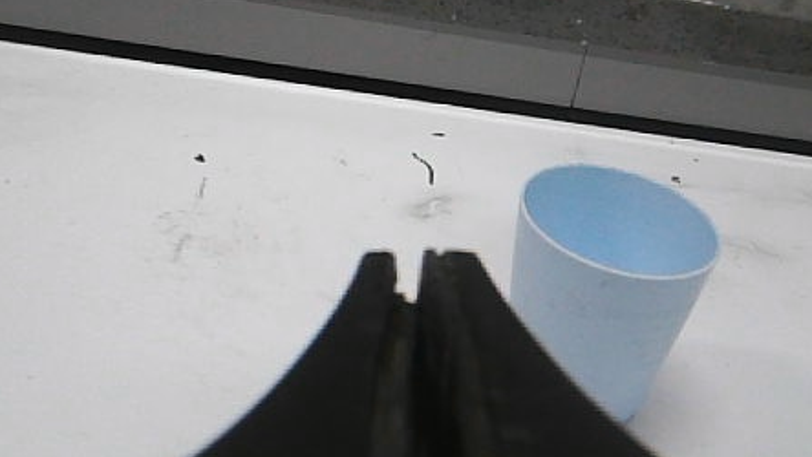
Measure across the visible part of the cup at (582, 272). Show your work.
Real size ≈ 6.6 cm
Edge pixels: (516, 238), (683, 324)
Size in the image = √((683 − 516)² + (324 − 238)²) = 188 px
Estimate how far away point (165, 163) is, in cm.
47.5
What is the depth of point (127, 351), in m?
0.350
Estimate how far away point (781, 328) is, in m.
0.428
